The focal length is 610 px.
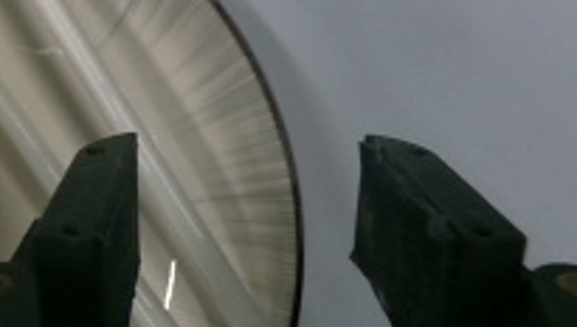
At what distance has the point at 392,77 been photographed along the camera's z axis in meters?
0.171

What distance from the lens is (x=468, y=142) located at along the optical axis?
0.174 meters

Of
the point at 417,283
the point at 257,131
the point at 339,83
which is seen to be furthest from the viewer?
the point at 339,83

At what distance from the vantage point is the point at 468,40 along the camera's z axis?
0.174 metres

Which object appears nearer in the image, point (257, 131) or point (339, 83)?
point (257, 131)

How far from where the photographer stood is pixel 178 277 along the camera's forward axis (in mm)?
152

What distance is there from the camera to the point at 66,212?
72mm

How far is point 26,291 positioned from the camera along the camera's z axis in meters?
0.063

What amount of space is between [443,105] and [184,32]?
0.246ft

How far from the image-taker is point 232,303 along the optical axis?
0.477 ft

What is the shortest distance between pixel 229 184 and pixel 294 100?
1.31 inches

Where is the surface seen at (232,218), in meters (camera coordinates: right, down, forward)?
(-0.014, 0.013, 0.148)

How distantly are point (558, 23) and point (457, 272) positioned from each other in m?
0.128

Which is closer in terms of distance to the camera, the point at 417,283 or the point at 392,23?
the point at 417,283

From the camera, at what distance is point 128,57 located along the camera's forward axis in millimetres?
147

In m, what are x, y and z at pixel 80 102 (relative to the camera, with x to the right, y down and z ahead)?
(-0.053, -0.015, 0.149)

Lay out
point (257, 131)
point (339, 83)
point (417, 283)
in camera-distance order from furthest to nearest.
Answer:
point (339, 83) > point (257, 131) > point (417, 283)

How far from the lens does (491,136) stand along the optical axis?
0.175 m

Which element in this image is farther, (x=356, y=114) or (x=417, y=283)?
(x=356, y=114)

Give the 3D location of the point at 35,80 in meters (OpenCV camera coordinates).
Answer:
(-0.064, -0.021, 0.147)

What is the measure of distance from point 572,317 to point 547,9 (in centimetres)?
13.1

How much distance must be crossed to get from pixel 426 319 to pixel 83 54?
10.5 centimetres
